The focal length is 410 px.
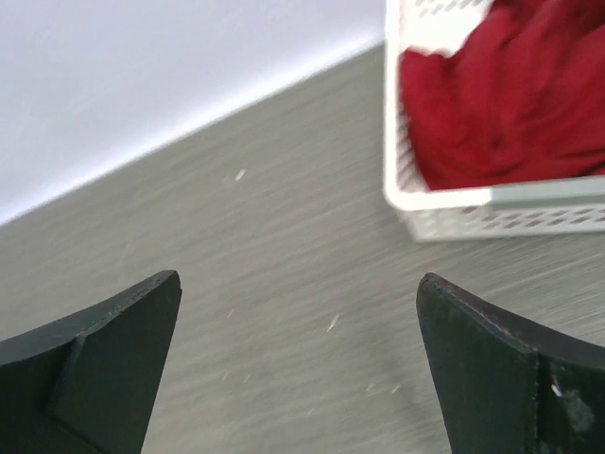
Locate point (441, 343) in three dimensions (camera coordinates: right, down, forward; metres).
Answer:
(0.042, 0.035, 0.122)

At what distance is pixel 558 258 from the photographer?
0.30 meters

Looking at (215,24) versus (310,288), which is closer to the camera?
(310,288)

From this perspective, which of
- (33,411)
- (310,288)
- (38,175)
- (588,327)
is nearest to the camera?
(33,411)

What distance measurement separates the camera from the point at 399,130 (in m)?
0.32

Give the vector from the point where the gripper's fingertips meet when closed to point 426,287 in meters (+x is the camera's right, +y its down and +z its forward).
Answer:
(0.045, 0.000, -0.011)

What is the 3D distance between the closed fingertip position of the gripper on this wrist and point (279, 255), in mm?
247

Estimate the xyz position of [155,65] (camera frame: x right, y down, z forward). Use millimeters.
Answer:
(-172, -189, 480)

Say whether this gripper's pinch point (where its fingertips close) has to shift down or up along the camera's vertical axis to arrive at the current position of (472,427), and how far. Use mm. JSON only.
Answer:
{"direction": "down", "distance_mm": 30}

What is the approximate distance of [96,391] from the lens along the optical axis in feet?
0.30

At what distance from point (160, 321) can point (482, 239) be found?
0.28m

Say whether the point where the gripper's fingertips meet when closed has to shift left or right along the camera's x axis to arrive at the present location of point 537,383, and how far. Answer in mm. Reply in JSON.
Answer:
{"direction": "right", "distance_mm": 45}

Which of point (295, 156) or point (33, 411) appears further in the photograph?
point (295, 156)

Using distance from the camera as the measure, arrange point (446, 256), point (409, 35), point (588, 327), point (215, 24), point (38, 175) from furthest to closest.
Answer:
1. point (38, 175)
2. point (215, 24)
3. point (409, 35)
4. point (446, 256)
5. point (588, 327)

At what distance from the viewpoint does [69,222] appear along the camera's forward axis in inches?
21.46

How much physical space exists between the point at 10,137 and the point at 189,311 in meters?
0.34

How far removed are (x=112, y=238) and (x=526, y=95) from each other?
45.4 cm

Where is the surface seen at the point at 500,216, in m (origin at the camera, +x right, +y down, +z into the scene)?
(0.141, -0.008, 0.289)

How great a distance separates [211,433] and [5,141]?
45.2cm

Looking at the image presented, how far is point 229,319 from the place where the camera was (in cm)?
38.2

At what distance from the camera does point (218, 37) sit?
47.0 cm

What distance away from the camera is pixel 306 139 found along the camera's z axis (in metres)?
0.46

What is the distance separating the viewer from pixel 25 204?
0.60 metres

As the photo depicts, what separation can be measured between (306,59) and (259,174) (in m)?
0.17

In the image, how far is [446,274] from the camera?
326mm

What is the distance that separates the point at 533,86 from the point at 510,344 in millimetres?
267

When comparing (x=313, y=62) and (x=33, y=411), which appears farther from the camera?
(x=313, y=62)
